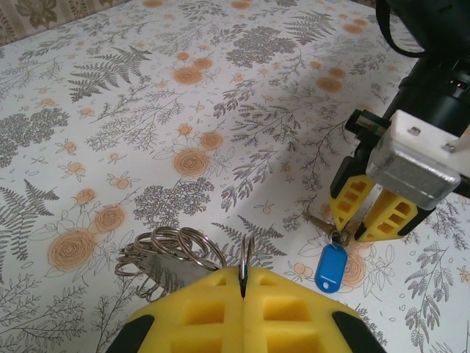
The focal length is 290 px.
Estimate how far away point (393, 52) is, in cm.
52.4
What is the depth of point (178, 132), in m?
0.361
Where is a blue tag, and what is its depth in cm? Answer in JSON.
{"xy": [332, 266], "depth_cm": 26.3}
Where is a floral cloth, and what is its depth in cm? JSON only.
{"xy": [196, 114], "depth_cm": 38.3}
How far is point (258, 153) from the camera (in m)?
0.347
